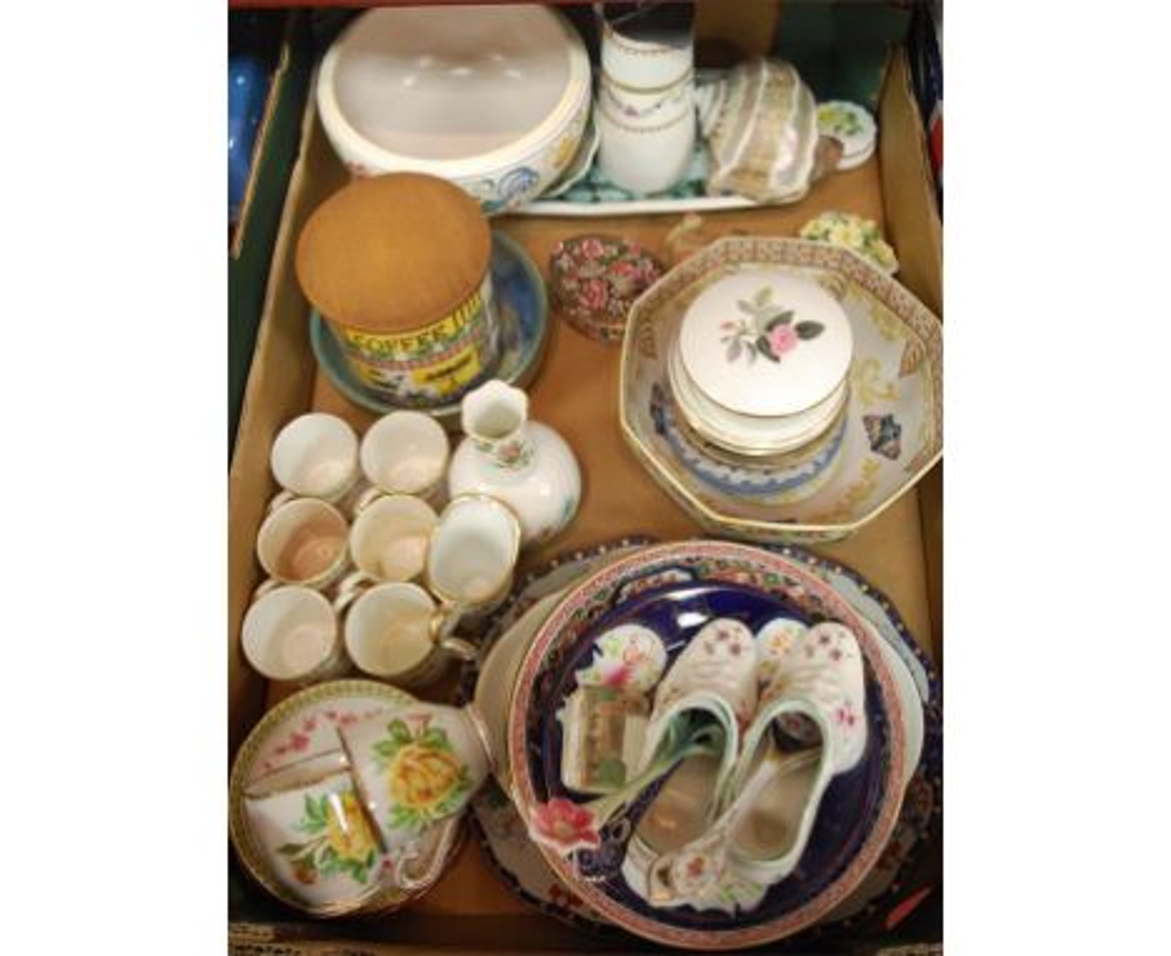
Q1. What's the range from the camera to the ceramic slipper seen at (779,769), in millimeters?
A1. About 920mm.

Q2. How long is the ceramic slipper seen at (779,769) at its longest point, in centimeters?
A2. Probably 19.0cm.

